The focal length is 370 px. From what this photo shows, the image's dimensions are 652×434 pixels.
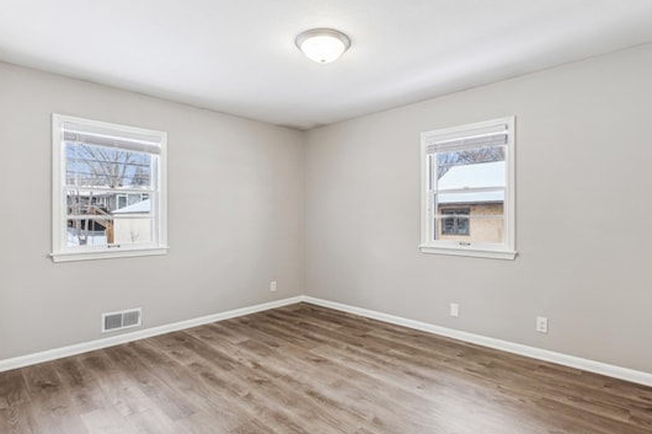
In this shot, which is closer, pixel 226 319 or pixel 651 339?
pixel 651 339

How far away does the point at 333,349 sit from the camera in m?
3.58

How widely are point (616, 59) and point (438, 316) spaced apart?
2.78 meters

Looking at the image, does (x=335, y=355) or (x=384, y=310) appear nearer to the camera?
(x=335, y=355)

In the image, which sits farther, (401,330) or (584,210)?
(401,330)

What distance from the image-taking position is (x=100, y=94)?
379cm

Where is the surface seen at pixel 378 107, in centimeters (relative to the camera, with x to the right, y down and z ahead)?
(63, -130, 444)

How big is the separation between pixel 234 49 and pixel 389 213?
245 cm

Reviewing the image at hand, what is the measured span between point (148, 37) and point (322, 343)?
9.92ft

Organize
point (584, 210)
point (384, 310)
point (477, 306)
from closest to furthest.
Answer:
1. point (584, 210)
2. point (477, 306)
3. point (384, 310)

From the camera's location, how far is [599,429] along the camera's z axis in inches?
82.9

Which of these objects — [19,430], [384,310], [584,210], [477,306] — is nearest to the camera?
[19,430]

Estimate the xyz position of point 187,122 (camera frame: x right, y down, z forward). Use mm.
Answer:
(-1584, -1090, 4441)

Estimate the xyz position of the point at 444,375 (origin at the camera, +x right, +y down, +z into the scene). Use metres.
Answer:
(0.96, 1.28, 2.93)

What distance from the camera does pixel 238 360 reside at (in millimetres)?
3348

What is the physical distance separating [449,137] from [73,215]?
12.4 ft

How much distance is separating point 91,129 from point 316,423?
338cm

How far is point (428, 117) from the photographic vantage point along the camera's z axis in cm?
408

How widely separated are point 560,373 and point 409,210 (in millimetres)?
2145

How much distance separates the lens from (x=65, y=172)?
3604mm

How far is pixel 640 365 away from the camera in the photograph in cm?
268

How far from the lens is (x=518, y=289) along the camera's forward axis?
335cm

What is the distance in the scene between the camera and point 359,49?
9.64ft
